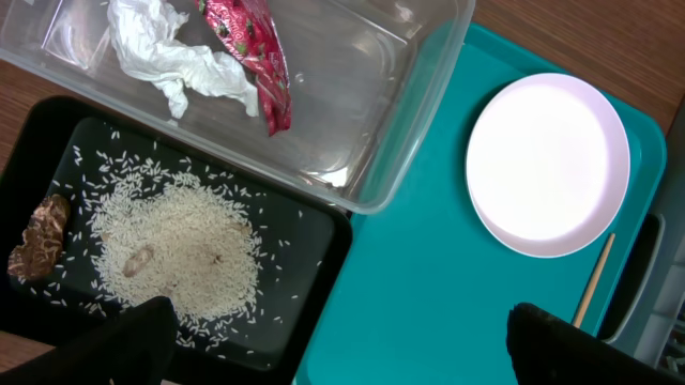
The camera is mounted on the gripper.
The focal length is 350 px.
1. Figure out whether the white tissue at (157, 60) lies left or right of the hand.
The answer is left.
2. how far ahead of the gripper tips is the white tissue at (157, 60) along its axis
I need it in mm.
211 mm forward.
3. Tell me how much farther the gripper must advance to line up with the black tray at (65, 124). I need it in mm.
Estimated 216 mm.
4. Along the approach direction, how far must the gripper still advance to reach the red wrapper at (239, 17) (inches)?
The red wrapper at (239, 17): 9.6 in.
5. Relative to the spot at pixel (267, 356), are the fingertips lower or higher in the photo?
The fingertips are higher in the photo.
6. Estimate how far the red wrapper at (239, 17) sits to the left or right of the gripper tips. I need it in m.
Probably 0.086 m to the left.
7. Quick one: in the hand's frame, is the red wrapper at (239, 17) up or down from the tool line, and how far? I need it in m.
Move the gripper 0.077 m up.
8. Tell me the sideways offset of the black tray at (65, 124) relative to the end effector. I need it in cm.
From here, 23.6 cm to the left.
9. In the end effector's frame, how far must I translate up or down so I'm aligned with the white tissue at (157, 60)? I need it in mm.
It's 48 mm up.
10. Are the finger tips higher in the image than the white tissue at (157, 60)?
No.
